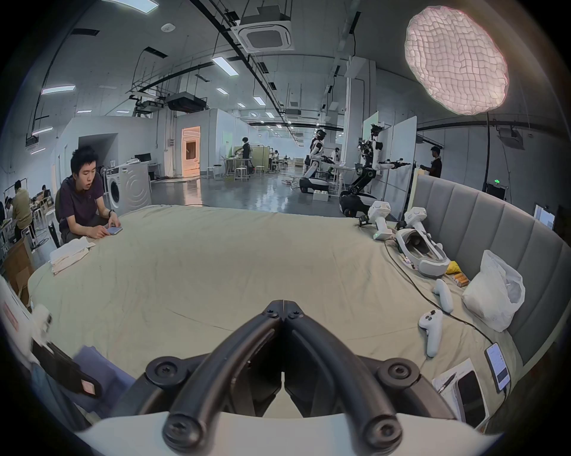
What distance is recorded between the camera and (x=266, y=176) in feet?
19.709

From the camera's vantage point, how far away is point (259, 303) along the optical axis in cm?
37.0

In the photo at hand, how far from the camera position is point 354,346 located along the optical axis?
269 mm

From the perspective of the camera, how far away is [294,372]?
7.0 cm

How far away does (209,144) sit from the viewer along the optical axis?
5.859 metres

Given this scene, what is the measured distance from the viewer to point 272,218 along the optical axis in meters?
0.915

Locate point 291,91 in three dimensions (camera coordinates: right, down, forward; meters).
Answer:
(0.224, -5.872, 5.677)

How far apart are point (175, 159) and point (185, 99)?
2686 millimetres

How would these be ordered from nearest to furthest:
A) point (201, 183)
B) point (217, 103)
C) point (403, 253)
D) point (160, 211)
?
point (403, 253), point (160, 211), point (201, 183), point (217, 103)

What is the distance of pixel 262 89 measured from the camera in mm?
5271

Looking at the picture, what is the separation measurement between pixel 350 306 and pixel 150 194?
3.048 metres

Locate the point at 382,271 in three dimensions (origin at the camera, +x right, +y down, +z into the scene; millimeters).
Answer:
(330, 148, 502)

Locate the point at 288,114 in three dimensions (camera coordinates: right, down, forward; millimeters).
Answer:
(134, -4868, 6162)

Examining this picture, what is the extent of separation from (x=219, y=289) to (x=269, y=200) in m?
3.002

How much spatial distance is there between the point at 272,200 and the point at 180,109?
19.675 ft

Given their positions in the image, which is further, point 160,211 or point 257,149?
point 257,149

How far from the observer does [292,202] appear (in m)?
3.184

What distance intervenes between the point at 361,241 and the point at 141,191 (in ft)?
9.555

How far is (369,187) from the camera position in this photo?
12.509 ft

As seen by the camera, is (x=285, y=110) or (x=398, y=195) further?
(x=285, y=110)

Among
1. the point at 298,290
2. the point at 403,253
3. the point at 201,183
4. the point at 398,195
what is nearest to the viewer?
the point at 298,290

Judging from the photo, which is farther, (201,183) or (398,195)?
(201,183)

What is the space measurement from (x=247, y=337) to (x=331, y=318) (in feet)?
1.099
